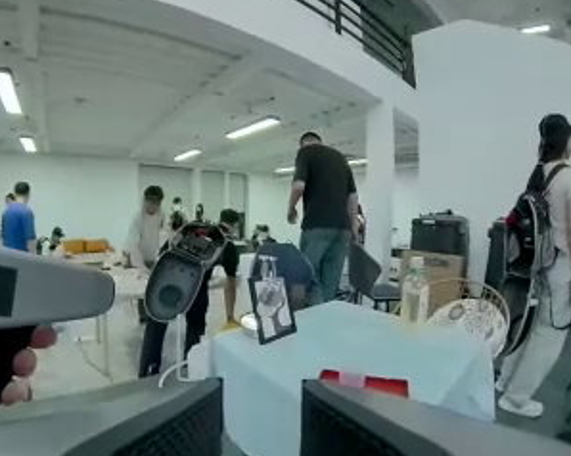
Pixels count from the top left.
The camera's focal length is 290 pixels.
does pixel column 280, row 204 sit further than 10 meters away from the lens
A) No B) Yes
A) No
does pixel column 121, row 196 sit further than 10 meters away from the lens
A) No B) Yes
A) No
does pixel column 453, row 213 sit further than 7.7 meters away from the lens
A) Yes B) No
B) No
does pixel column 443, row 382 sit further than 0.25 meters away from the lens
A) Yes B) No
A) Yes
